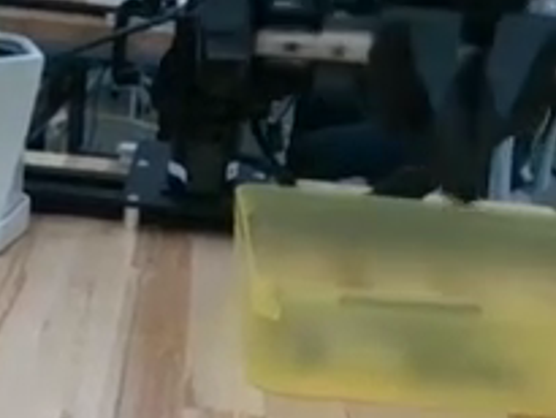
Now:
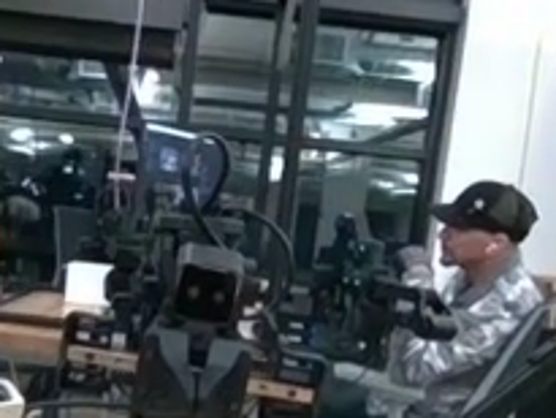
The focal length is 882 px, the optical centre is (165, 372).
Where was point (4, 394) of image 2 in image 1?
[19, 50]
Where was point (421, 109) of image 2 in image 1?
out of view
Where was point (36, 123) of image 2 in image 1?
out of view
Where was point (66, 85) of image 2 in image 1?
out of view
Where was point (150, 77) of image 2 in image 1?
out of view
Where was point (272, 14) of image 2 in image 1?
out of view
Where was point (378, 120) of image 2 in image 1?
out of view
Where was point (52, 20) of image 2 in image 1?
out of view
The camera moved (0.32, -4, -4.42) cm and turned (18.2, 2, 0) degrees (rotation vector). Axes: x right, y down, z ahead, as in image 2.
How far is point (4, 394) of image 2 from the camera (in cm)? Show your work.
In image 1: (19, 50)
Lens distortion: small
With the camera's turn undone = (19, 50) rotated by (-18.2, -2, 0) degrees = (-3, 342)
Shift in y = 342 − 394 = -52 px
Pixels from centre = 342 − 372 = -30 px
Depth = (focal length × move down − pixels from centre × move ahead) ÷ shift = (882 × (-4) − (-30) × (-4.42)) ÷ (-52) = (-3528 − 132.6) ÷ (-52) = -3660.6 ÷ (-52) = 70.4 cm
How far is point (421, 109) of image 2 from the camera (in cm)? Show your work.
In image 1: out of view, so can't triangulate
Depth ≈ 451.0 cm
